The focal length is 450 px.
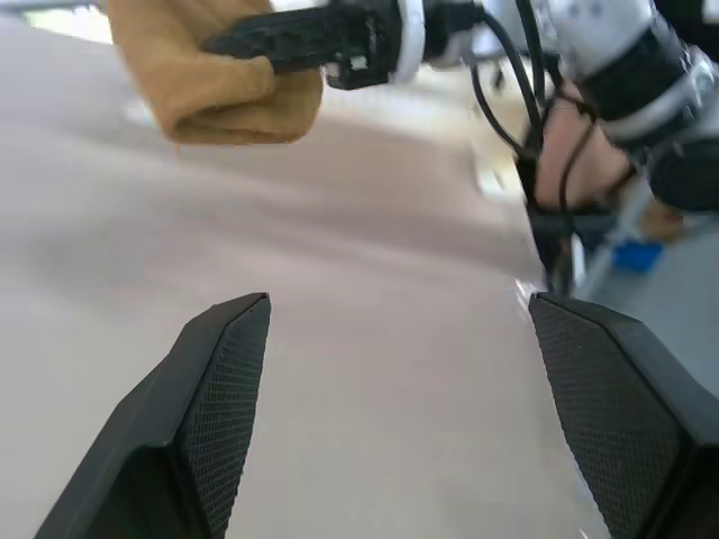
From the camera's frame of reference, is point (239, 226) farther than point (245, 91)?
Yes

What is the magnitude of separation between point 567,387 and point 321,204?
0.935 feet

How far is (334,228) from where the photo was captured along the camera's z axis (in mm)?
329

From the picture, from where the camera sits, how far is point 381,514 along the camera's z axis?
0.168m

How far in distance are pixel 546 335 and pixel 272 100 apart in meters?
0.193

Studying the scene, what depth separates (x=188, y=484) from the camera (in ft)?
0.198

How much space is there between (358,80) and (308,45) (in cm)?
3.2

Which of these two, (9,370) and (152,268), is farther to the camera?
(152,268)

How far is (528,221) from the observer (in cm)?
37.7

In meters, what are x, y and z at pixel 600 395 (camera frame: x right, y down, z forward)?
(0.041, 0.021, 0.074)

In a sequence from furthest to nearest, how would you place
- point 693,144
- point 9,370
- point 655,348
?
point 693,144 > point 9,370 > point 655,348

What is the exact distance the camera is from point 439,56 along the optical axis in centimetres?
24.1

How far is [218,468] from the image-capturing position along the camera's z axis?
6.9 centimetres

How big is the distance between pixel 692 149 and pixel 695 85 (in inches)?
1.38

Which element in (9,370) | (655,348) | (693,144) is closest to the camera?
(655,348)

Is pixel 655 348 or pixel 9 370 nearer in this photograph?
pixel 655 348

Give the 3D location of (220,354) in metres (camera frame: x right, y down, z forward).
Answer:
(-0.023, 0.014, 0.071)

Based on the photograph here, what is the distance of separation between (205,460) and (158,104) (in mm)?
192

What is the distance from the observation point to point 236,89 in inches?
8.19

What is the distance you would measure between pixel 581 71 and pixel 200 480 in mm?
287

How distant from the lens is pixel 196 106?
0.207 meters

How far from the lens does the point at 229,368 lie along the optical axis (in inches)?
2.96

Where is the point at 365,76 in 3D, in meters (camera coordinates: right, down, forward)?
(0.003, -0.103, 0.235)
